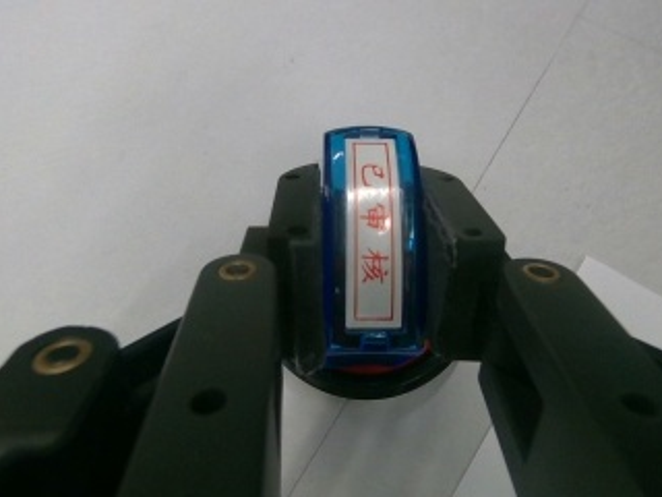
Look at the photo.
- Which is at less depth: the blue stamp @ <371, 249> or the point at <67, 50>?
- That's the blue stamp @ <371, 249>.
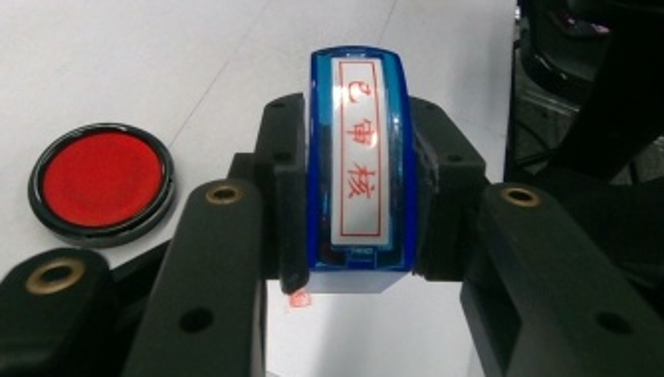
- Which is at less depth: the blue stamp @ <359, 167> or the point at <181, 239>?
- That's the point at <181, 239>.
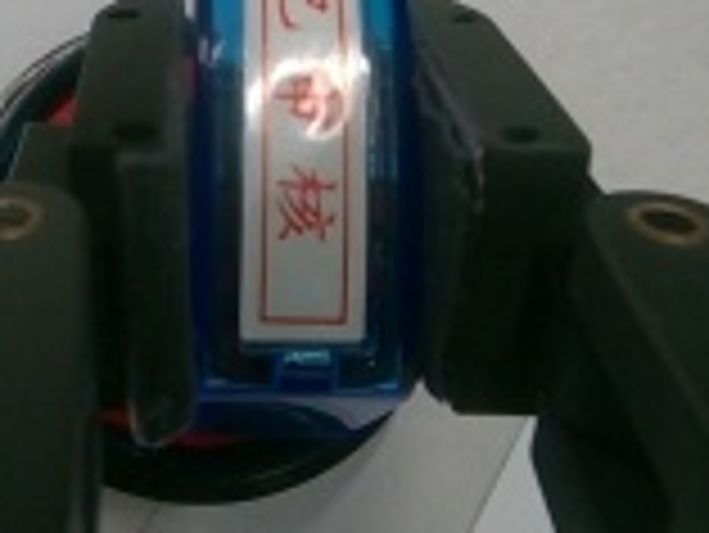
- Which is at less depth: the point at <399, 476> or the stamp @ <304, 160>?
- That's the stamp @ <304, 160>.
